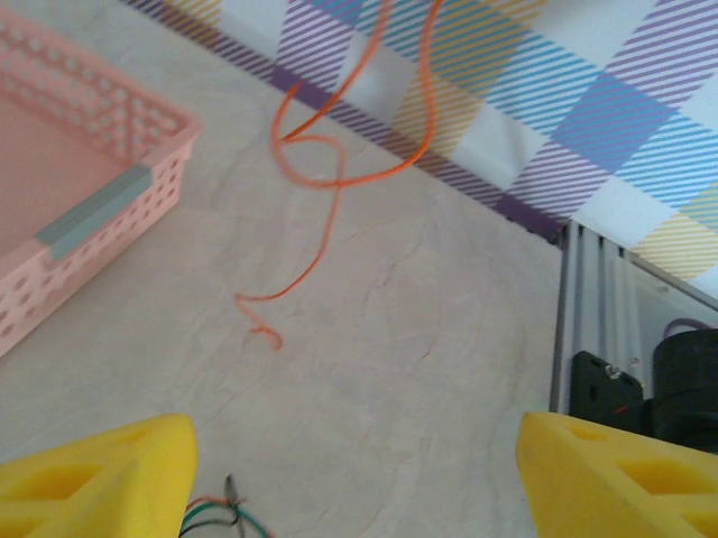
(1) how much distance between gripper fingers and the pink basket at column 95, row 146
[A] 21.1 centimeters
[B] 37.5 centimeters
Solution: B
